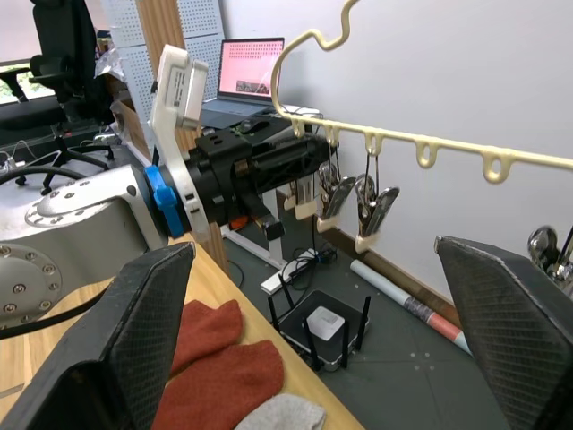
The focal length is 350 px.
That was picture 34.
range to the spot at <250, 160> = 8.9 inches
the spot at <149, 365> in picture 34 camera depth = 2.8 inches
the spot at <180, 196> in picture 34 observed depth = 8.2 inches
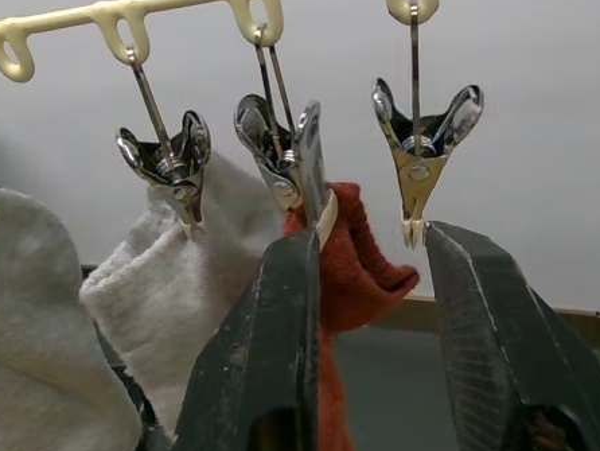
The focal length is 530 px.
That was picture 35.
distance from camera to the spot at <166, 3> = 7.0 inches
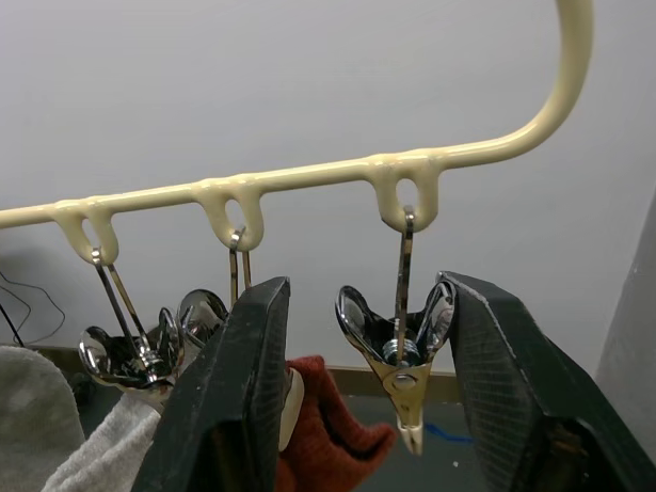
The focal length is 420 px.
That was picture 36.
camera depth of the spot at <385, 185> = 4.4 inches
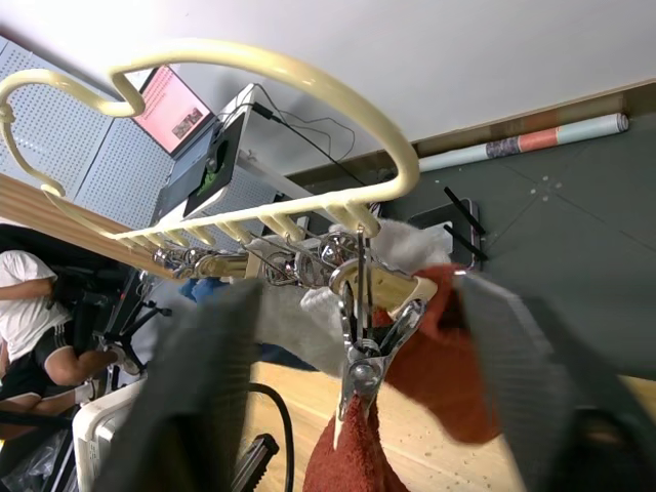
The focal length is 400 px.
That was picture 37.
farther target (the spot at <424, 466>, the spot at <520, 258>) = the spot at <520, 258>
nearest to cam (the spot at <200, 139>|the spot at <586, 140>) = the spot at <586, 140>
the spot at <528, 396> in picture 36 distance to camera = 2.4 inches
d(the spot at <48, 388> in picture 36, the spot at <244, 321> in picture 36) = 4.3 inches
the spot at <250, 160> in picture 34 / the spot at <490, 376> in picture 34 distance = 7.0 inches
